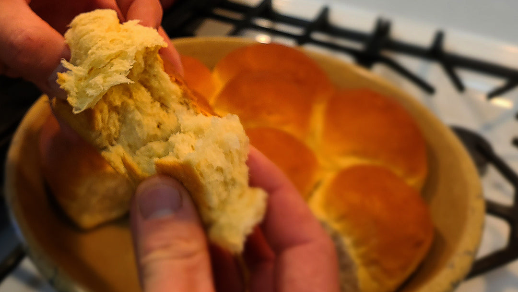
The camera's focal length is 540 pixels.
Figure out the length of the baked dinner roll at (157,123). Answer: 0.095m.
